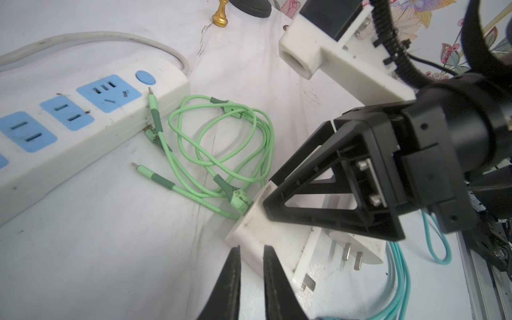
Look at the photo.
Query: Is it the power strip seen at (59, 130) or the white adapter seen at (292, 239) that's closer to the gripper fingers? Tell me briefly.
Result: Go with the white adapter.
Query: Find how much the gold pawn is above or below the end effector axis, per the wrist camera. Tell me briefly.
Result: You need 0.151 metres up.
Query: Say whether the arm needs to shift left or right to align with the gold pawn. Tell me briefly.
Result: From what I can see, left.
Query: Find the distance between the gold pawn and the camera. Tell me briefly.
Result: It's roughly 0.326 metres from the lens.
